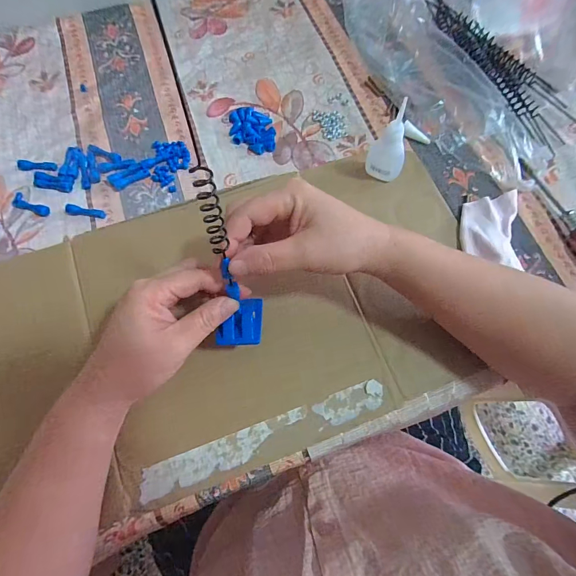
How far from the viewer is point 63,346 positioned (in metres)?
0.300

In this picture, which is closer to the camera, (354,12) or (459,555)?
(459,555)

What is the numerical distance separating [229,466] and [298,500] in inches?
3.25

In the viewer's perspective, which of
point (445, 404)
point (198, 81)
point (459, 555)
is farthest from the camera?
point (198, 81)

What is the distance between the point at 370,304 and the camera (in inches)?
12.43

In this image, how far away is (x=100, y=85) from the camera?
413mm

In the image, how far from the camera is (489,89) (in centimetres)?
36.5

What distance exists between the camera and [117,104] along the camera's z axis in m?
0.400

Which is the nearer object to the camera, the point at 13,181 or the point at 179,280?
the point at 179,280

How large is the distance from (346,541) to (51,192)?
414mm

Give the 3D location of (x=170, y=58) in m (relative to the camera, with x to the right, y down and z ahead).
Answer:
(-0.145, -0.285, 0.429)

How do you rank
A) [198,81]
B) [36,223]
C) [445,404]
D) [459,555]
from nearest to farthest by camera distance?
[459,555]
[445,404]
[36,223]
[198,81]

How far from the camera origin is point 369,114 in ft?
1.294

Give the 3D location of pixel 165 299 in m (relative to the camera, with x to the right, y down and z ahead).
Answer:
(-0.084, 0.008, 0.238)

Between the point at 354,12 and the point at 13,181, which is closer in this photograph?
the point at 13,181

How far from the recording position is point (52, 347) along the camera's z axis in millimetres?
299

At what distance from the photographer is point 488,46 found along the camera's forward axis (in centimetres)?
41.1

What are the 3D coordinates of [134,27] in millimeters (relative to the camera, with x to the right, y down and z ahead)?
(-200, -338, 449)

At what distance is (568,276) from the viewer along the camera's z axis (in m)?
0.329

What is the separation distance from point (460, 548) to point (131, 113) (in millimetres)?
493

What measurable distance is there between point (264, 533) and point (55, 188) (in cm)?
38.3

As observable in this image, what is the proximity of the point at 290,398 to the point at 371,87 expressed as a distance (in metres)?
0.365
